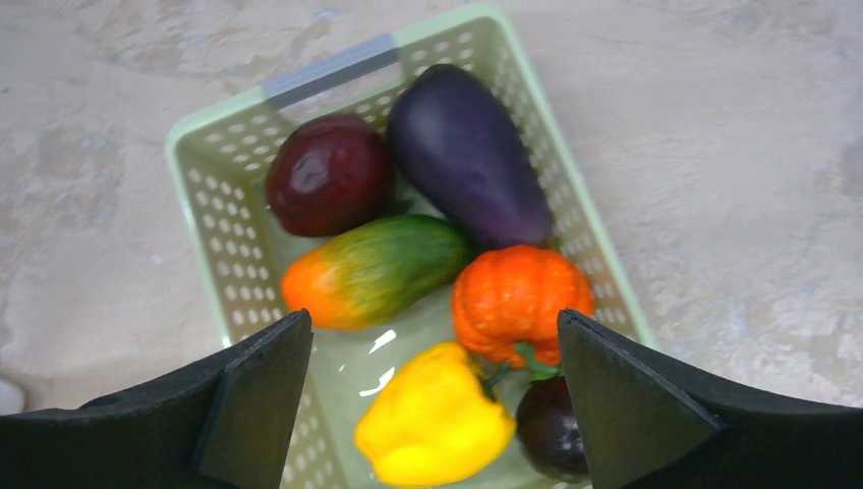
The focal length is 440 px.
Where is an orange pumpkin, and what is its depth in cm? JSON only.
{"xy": [519, 282], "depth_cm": 23.0}
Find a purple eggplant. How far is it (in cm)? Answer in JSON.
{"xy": [459, 153], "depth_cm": 25.3}
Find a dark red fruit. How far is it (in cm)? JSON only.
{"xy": [331, 177], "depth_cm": 25.7}
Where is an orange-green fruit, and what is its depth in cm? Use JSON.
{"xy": [382, 265], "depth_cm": 26.0}
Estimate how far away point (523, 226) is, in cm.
26.4
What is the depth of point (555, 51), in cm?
33.1
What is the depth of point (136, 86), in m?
0.346
